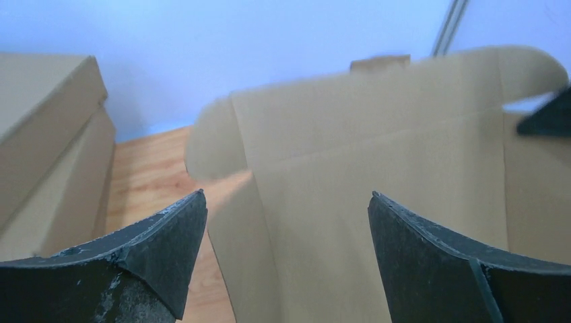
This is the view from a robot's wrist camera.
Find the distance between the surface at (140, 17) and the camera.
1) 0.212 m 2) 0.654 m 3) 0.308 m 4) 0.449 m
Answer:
4) 0.449 m
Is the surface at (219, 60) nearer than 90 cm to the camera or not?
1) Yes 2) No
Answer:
1) Yes
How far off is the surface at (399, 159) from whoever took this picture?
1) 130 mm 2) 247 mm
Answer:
2) 247 mm
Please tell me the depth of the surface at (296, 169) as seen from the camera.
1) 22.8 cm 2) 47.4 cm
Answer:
1) 22.8 cm
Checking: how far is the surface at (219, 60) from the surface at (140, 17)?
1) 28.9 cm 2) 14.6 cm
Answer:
2) 14.6 cm
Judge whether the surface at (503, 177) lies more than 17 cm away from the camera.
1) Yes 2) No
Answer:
1) Yes
